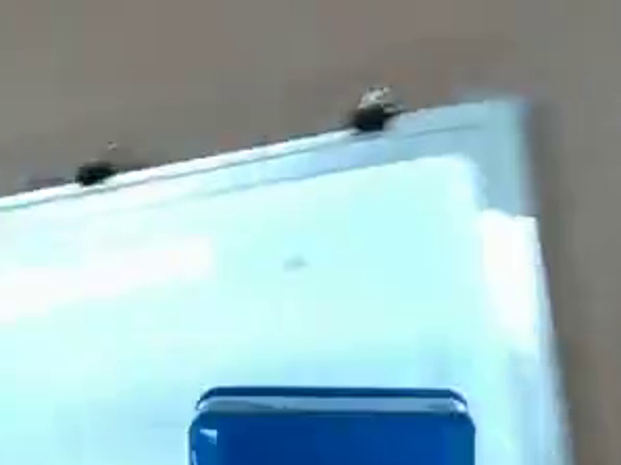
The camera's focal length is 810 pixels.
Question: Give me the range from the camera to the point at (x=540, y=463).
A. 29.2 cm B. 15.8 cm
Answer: A

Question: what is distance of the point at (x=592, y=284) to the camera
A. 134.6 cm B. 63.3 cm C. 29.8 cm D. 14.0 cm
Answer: C

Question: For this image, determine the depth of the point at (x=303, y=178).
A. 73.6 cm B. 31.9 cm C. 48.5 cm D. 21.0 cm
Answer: B

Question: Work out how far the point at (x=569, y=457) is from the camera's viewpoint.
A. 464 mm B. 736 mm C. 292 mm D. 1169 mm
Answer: C

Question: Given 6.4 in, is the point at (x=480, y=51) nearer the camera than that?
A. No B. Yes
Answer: A

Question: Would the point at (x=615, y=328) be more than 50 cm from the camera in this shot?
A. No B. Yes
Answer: A

